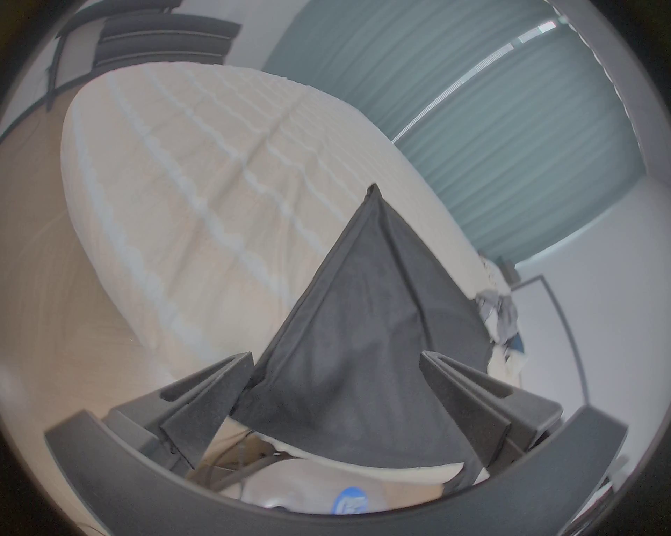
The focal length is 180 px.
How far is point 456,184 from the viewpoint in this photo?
4.158 ft

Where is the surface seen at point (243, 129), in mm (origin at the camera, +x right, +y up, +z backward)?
(-135, 203, -208)

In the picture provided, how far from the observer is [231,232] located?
0.15 metres

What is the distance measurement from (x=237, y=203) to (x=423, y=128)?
64.70 inches

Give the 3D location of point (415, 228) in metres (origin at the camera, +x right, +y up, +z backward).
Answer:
(0.207, 0.101, -0.438)

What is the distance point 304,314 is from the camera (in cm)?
15.0

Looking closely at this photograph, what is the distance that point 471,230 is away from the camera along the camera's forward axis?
1437 millimetres

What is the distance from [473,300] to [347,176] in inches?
20.02

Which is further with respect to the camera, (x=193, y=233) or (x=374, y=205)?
(x=374, y=205)

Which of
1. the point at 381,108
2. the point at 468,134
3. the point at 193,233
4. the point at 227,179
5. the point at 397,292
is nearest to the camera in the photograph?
the point at 193,233

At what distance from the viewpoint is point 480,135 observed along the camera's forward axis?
0.95 meters

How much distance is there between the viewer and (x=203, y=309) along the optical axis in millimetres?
112

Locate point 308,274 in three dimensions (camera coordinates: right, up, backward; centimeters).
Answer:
(-2.6, -0.7, -18.0)

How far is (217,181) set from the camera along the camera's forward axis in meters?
0.15

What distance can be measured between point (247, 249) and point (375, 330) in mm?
152

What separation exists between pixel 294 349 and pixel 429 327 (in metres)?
0.22

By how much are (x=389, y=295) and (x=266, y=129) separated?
31.7 centimetres

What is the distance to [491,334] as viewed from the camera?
1.643 ft

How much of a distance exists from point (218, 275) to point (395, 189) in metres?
0.50

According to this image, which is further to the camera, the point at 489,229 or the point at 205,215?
the point at 489,229

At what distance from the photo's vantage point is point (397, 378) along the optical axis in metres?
0.17

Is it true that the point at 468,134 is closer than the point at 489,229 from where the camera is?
Yes

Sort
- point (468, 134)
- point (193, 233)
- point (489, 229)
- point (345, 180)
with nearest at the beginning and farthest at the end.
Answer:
point (193, 233), point (345, 180), point (468, 134), point (489, 229)
